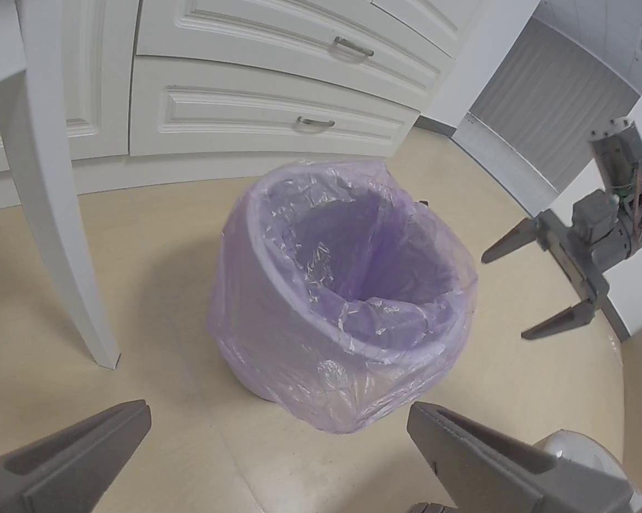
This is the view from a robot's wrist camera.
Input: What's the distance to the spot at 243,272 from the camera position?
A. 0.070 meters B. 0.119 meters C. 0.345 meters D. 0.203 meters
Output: D.
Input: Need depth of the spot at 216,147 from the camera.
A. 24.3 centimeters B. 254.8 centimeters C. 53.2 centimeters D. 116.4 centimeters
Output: C.
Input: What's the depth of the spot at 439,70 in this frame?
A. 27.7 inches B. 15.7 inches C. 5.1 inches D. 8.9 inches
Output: A.
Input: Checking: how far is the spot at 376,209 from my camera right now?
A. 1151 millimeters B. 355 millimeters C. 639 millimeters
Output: B.
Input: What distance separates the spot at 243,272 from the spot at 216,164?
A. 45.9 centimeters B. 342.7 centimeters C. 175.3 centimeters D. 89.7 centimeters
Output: A.
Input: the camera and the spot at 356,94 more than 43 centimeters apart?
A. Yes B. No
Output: A.
